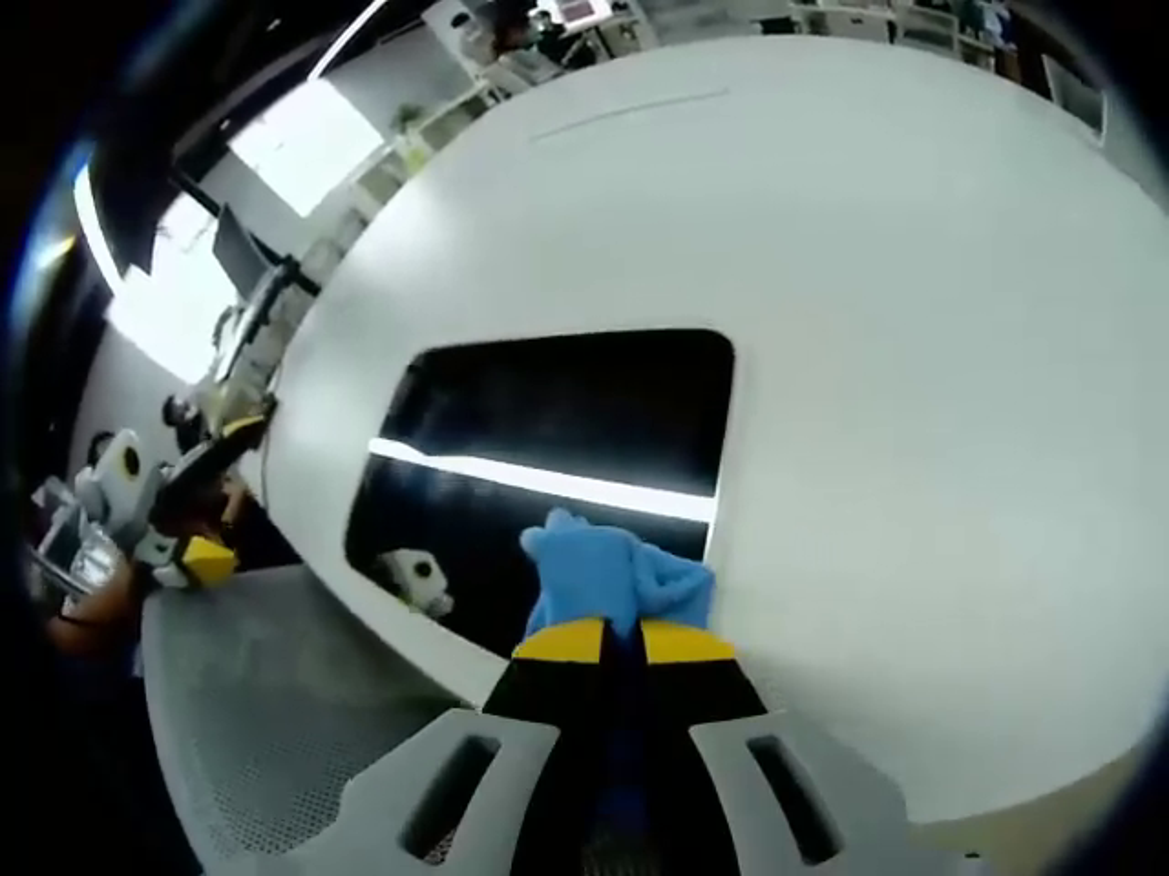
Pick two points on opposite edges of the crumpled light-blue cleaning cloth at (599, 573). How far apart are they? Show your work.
Real span: about 5.7 cm
Edges: (537, 573), (713, 573)
Span in pixels = 713 - 537 = 176 px
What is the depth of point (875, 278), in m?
0.142
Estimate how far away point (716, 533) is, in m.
0.132
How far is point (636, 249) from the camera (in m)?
0.212
